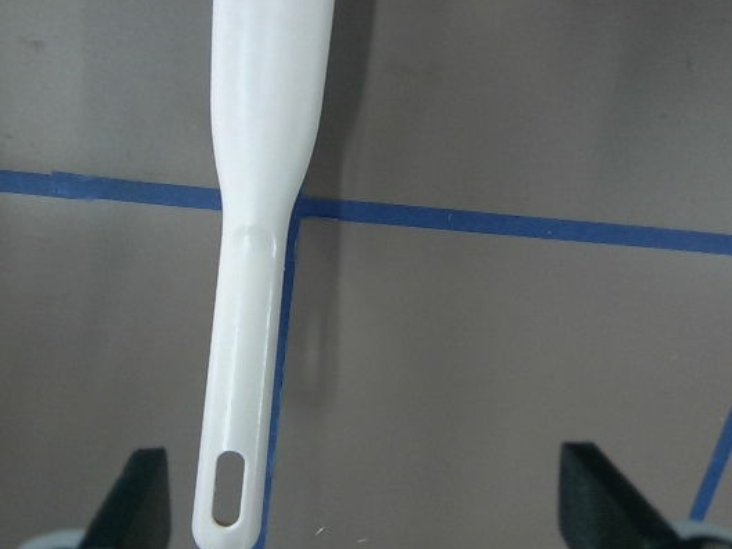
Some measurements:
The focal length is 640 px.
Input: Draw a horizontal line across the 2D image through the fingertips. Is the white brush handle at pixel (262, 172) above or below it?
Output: above
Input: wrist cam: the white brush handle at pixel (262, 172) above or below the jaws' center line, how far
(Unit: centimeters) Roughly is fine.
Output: 7 centimetres up
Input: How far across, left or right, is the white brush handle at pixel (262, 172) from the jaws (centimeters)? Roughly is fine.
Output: 3 centimetres to the left
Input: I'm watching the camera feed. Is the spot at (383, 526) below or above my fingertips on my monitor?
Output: below
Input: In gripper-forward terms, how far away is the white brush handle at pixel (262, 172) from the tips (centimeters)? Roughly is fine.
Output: approximately 7 centimetres
